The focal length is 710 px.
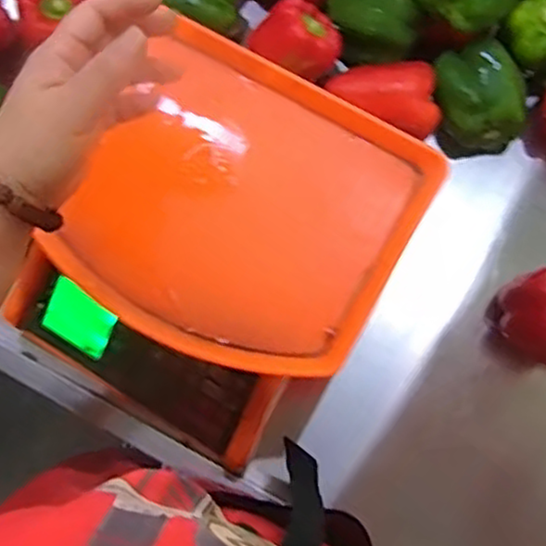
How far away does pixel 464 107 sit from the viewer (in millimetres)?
602

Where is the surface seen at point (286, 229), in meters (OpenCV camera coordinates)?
(0.010, -0.035, 0.529)

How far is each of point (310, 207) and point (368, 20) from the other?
208mm

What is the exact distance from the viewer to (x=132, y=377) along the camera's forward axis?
1.891 feet

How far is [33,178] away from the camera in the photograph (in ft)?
1.236

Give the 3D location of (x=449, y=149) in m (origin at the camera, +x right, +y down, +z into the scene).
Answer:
(0.178, -0.127, 0.702)

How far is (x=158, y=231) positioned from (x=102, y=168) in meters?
0.061

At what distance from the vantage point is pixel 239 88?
0.534 metres

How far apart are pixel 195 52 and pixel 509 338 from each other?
0.343 m

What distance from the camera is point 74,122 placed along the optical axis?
0.369m

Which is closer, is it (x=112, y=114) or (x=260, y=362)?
(x=112, y=114)

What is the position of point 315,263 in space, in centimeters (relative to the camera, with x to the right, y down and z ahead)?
(3.1, -0.9, 52.1)

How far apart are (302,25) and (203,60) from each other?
0.385 feet

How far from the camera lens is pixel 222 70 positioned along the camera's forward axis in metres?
0.530

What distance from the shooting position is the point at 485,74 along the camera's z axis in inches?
23.41

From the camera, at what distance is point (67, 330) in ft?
1.911

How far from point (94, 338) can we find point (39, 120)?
25.0 cm

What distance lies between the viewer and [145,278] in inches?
19.99

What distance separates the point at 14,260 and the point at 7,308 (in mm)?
191

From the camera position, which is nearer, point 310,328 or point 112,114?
point 112,114
